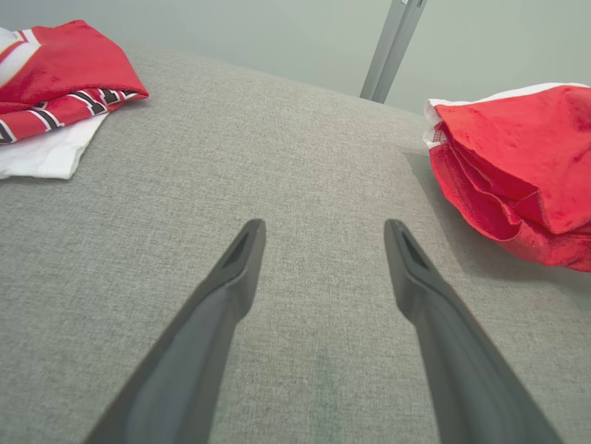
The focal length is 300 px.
depth from camera for the surface at (453, 139)
Answer in a sentence.
Answer: I'd say 21.0 cm.
Measure the straight-line distance from the surface at (173, 149) to the surface at (272, 43). Answer in a sentence.
Answer: The distance is about 54.3 cm.
Length of the straight line joining the surface at (348, 365) and the surface at (216, 278)? Tell me briefly.
Answer: About 10.2 cm, straight-line.
depth from camera for the surface at (216, 278)
Tell me briefly.
Answer: Depth: 8.0 cm.
What's the range from the camera to the surface at (74, 414)? Answer in a sentence.
Answer: The surface at (74, 414) sits about 12.1 cm away.
What is the depth value of the surface at (348, 365)? Tell me briefly.
Answer: About 15.0 cm from the camera.
Check which of the surface at (272, 43) and the surface at (173, 149) is farther from the camera. Answer in a sentence.
Answer: The surface at (272, 43) is more distant.
